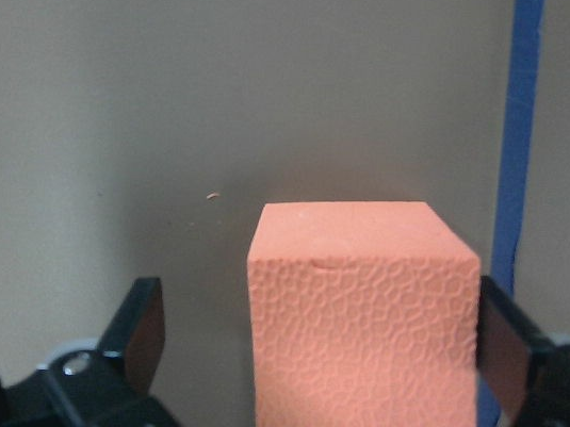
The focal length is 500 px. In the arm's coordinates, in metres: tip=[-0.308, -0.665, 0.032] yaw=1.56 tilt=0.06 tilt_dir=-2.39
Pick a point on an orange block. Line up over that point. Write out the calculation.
Orange block: at (364, 288)
Going straight down, the gripper lands at: (311, 290)
Offset right in the picture ≈ 0.014 m
Offset up in the picture ≈ 0.012 m
Picture right, in the arm's axes = (cos(yaw), sin(yaw)) = (cos(1.56), sin(1.56)) = (0.011, 1.000)
Picture up, in the arm's axes = (-sin(yaw), cos(yaw)) = (-1.000, 0.011)
Move = offset right × picture right + offset up × picture up = 0.014 × (0.011, 1.000) + 0.012 × (-1.000, 0.011) = (-0.012, 0.014) m
New position = tip + move = (-0.308, -0.665) + (-0.012, 0.014) = (-0.320, -0.651) m
Distance to move = √((-0.012)² + 0.014²) = 0.018 m
Already lined up (within 0.02 m)? 0.018 < 0.02, so yes
